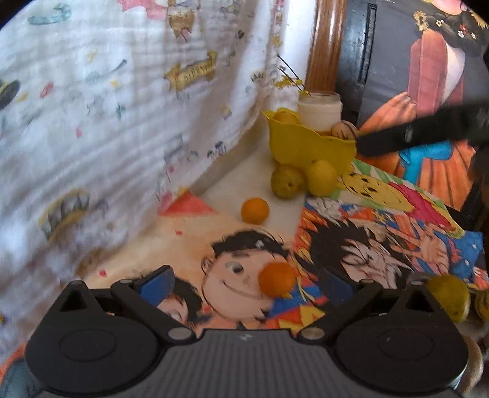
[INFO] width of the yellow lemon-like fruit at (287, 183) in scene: 2.0 inches
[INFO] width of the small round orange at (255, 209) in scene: 1.3 inches
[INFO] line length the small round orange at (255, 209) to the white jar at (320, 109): 8.6 inches
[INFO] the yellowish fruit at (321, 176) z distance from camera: 12.9 inches
